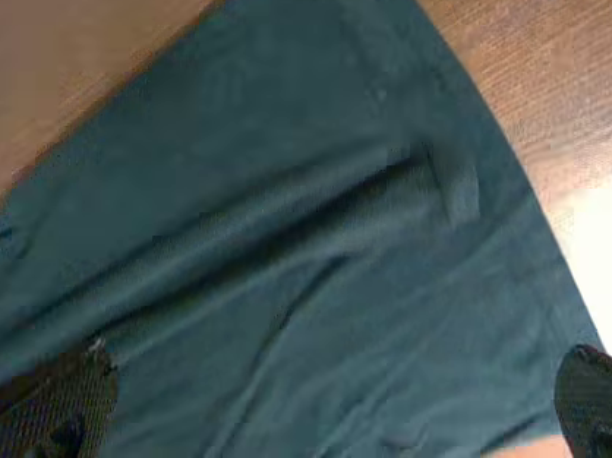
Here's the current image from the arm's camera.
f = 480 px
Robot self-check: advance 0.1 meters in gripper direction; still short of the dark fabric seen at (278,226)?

Yes.

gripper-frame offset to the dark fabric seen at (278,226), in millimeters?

Left 39 millimeters, down 82 millimeters and forward 209 millimeters.

